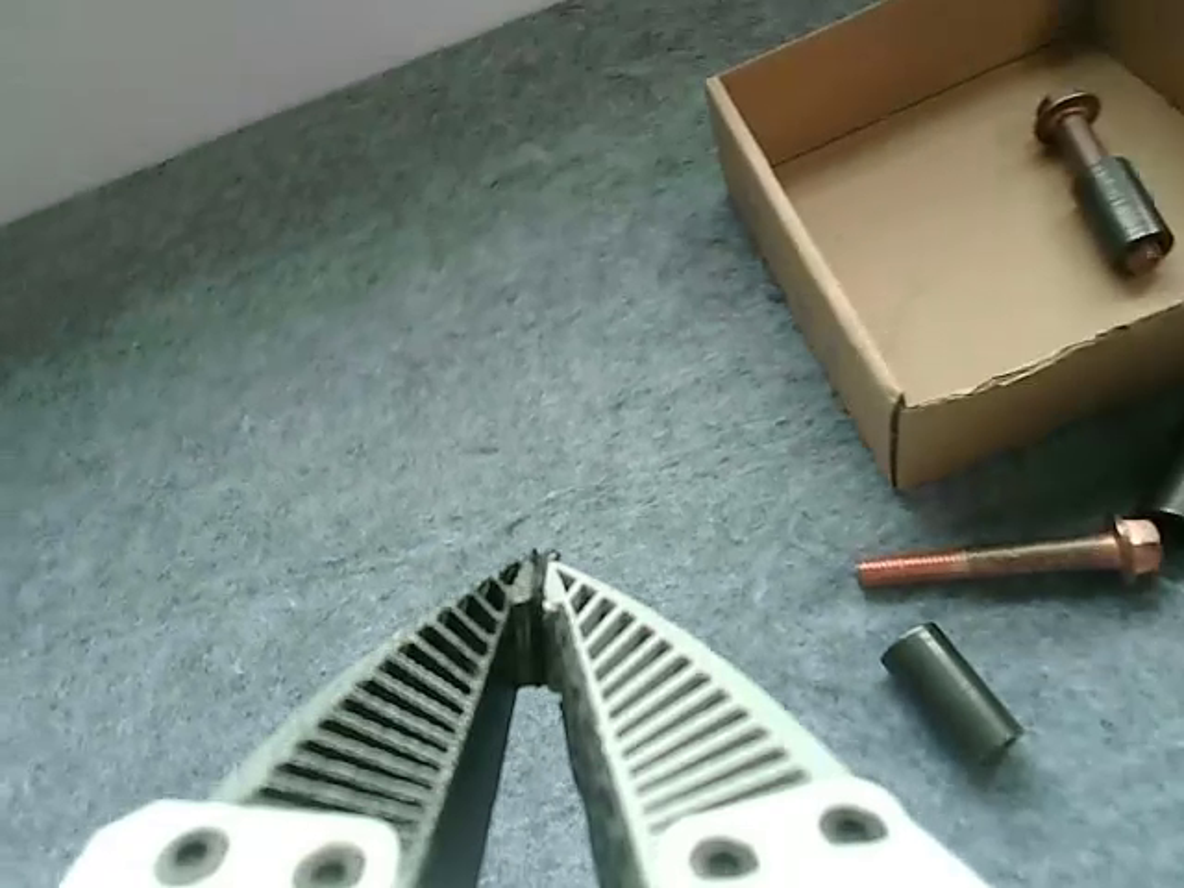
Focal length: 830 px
How far from the camera would you say the bolt is? No need to be exact.
23 centimetres.
Where along the depth axis is the sleeve, counting from the camera? No need to be exact.
21 centimetres.
